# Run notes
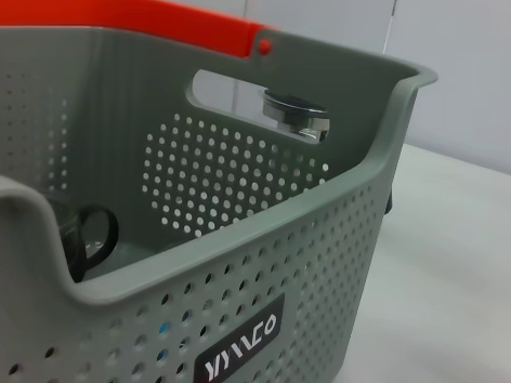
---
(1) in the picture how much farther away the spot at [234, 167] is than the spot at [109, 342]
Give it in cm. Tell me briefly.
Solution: 27.2cm.
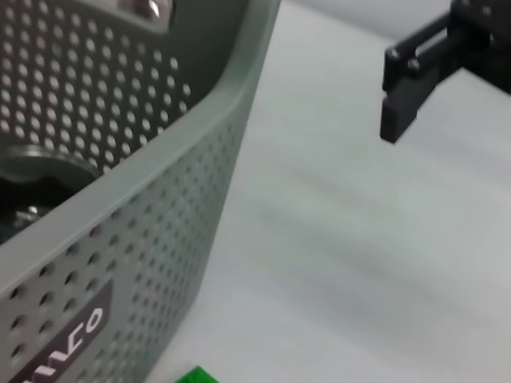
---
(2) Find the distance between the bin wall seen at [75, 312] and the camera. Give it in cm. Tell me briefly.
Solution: Its depth is about 19.3cm.
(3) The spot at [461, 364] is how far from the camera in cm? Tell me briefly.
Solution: The spot at [461, 364] sits about 37.5cm away.
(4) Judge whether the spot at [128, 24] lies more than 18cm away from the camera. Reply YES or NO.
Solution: YES.
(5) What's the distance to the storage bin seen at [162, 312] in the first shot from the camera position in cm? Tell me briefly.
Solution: Estimated at 20.0cm.
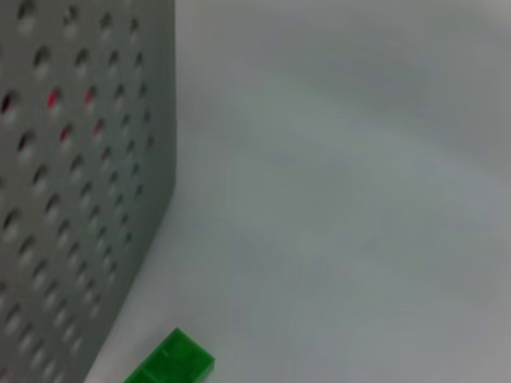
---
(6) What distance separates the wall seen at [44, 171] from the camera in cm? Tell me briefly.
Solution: Approximately 12.3cm.
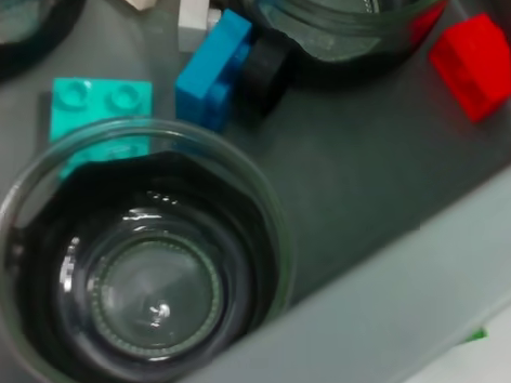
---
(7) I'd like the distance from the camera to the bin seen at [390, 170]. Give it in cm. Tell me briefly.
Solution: I'd say 22.8cm.
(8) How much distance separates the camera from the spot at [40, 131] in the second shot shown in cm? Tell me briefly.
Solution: Around 39.5cm.
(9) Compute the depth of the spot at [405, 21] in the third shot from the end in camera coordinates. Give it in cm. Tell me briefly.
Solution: I'd estimate 82.7cm.
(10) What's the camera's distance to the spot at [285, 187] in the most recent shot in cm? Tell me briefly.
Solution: Roughly 22.3cm.
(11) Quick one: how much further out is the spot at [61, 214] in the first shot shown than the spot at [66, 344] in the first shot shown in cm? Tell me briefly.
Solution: It's 18.2cm deeper.
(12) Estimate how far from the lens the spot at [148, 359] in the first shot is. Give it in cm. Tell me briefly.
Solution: Close to 20.2cm.
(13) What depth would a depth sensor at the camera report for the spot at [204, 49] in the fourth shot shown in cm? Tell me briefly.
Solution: It's about 20.3cm away.
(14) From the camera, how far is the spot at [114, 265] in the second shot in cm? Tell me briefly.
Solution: 20.7cm from the camera.
